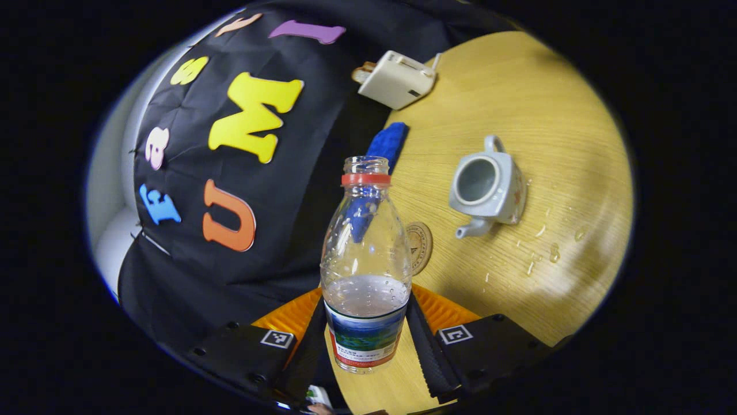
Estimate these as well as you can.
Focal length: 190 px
What depth would a depth sensor at the camera report for the toaster at <395, 78>?
=> 0.320 metres.
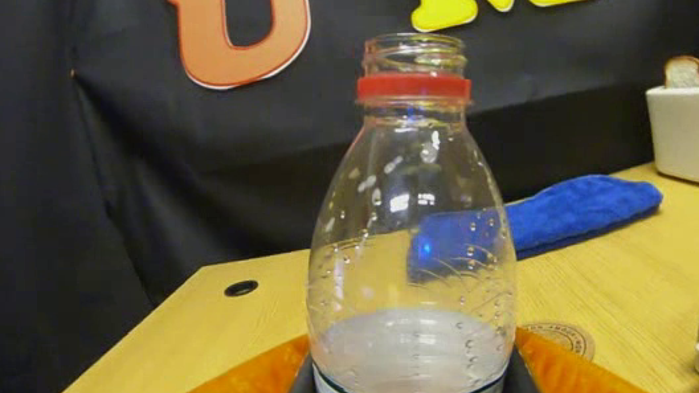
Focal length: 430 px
What depth would a depth sensor at the camera report for the surface at <101, 193>?
=> 0.728 metres.
